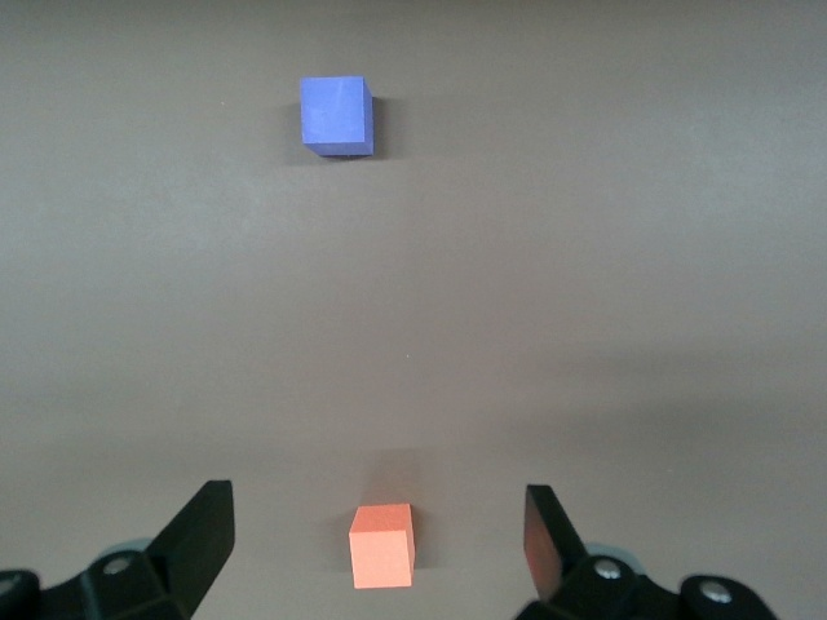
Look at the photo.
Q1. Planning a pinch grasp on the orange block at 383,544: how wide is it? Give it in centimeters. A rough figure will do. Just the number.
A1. 7

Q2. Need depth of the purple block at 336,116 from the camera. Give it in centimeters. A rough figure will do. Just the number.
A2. 47

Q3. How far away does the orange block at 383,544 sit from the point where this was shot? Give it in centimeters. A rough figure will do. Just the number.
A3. 52

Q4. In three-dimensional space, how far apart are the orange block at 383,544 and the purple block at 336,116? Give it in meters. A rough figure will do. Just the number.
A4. 0.43

